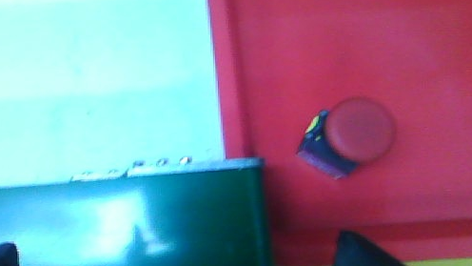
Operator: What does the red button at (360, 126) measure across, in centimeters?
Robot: 3.7 centimeters.
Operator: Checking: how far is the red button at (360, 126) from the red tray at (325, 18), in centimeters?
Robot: 13.0 centimeters.
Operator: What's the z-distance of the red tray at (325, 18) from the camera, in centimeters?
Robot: 35.8 centimeters.
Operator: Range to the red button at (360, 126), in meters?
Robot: 0.261 meters.
